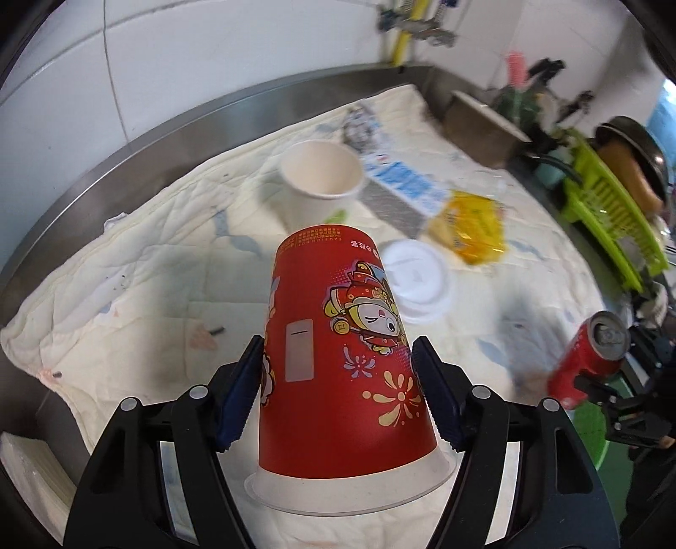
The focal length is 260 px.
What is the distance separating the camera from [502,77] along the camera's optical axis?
1.290 ft

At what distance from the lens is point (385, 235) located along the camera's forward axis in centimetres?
27.5

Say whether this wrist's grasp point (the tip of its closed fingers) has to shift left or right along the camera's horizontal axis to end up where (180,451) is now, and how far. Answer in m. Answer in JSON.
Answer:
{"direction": "left", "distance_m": 0.041}

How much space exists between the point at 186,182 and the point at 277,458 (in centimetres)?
20.9

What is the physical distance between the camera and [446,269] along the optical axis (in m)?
0.25

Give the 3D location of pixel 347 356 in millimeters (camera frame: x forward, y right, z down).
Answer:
(83, 2, 27)

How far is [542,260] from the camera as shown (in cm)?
31.4

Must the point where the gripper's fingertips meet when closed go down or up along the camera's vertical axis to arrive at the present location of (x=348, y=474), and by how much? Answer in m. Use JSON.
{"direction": "down", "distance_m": 0.023}

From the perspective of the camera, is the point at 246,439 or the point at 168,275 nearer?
the point at 246,439

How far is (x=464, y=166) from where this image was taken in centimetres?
39.5

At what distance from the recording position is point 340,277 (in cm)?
10.3

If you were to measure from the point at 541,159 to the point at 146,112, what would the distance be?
2.066 feet

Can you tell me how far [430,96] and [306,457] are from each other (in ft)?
2.32

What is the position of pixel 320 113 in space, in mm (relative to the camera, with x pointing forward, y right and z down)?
(292, -25, -208)

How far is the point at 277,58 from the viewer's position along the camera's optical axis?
20.0 cm

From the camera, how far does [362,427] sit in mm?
69

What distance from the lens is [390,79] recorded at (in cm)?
36.3

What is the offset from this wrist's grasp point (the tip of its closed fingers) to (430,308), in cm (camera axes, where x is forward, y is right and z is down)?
(9.7, 8.3, -0.3)

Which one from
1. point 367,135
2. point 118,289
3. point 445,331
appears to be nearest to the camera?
point 118,289

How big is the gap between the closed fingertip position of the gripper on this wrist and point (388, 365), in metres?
0.05

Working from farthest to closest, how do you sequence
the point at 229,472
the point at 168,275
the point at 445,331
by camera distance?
1. the point at 445,331
2. the point at 168,275
3. the point at 229,472

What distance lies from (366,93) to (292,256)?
364 millimetres

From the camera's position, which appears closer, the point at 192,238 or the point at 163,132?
the point at 163,132

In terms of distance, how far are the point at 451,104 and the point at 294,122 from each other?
32.9cm

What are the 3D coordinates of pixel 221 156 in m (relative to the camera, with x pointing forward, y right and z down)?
(0.207, -0.110, -0.109)

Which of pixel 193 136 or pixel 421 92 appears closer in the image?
pixel 193 136

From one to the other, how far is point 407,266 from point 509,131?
35.5 cm
